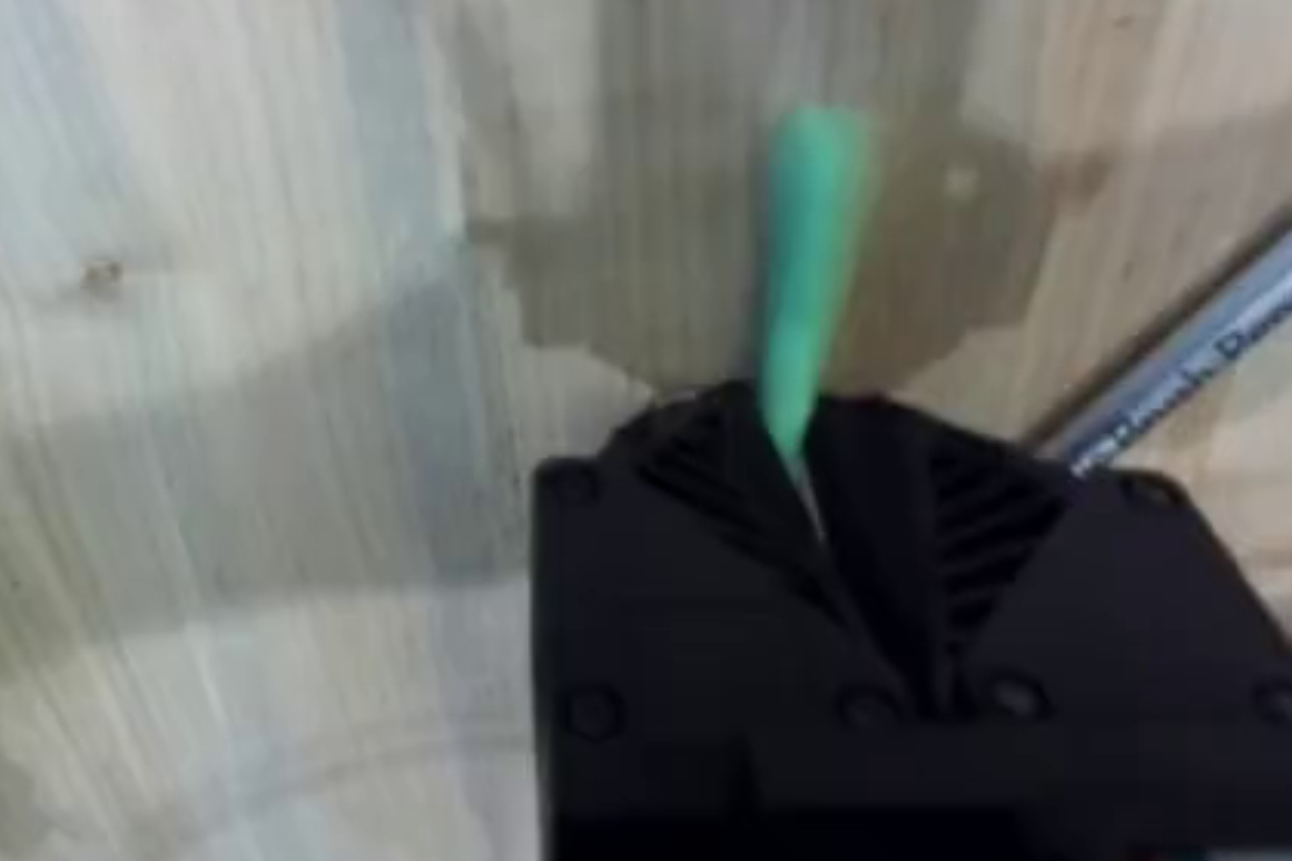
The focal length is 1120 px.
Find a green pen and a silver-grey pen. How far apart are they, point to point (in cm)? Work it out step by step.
Green pen: at (813, 259), depth ~ 18.7 cm
Silver-grey pen: at (1247, 321), depth ~ 19.5 cm
Offset in the image plane ~ 7.8 cm
Depth offset = 19.5 - 18.7 = 0.8 cm
Distance = sqrt(offset in the image plane**2 + depth offset**2) = sqrt(7.8**2 + 0.8**2) = 7.8 cm
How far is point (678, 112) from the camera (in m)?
0.17
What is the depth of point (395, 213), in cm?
18.1
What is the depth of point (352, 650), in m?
0.24
